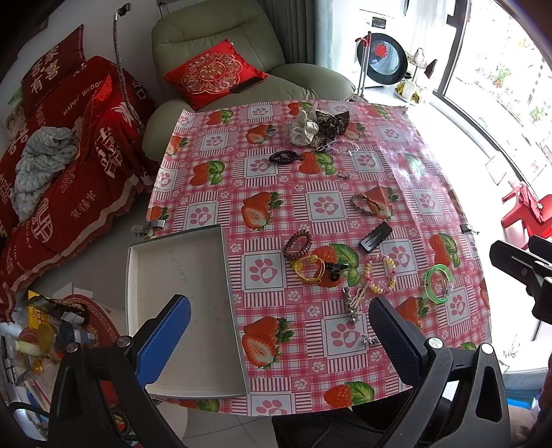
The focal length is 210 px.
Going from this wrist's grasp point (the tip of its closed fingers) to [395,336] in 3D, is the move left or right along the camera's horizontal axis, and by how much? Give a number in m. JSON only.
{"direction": "right", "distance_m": 0.054}

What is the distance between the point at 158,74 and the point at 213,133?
87.5 cm

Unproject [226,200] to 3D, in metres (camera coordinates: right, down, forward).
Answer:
(-0.109, -0.075, 0.434)

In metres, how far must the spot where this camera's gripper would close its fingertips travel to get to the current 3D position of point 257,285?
0.23

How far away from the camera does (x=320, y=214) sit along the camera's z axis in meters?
0.41

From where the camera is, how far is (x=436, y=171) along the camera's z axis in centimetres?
44.4

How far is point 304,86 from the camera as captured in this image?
799 millimetres

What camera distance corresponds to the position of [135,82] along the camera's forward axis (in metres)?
0.95

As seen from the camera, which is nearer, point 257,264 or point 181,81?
point 257,264

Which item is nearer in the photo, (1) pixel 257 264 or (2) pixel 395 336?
(2) pixel 395 336

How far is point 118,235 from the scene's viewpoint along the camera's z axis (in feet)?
3.41

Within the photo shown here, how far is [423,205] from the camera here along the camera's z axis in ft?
1.31

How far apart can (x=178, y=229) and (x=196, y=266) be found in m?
0.10

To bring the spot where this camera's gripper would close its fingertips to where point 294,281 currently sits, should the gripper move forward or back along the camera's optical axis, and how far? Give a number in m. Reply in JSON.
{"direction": "forward", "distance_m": 0.222}

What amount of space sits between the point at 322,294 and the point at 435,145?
1815mm

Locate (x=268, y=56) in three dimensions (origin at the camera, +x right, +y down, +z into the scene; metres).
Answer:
(-0.059, -1.099, 0.958)

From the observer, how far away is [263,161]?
475 mm

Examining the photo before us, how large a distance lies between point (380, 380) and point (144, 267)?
0.49 meters

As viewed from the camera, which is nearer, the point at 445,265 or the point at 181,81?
the point at 445,265

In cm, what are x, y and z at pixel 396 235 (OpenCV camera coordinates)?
(23.3, 0.0, 37.4)

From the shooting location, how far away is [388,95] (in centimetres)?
165.1

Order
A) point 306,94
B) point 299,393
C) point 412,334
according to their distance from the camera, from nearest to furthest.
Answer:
point 412,334 → point 299,393 → point 306,94

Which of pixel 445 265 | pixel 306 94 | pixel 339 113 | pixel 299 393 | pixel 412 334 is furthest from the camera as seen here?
pixel 306 94

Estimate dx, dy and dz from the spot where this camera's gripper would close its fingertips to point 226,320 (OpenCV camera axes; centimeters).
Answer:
(-8.4, 10.4, 19.3)

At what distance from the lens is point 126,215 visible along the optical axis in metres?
1.09

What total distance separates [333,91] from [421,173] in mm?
586

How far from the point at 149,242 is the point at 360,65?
161.4 centimetres
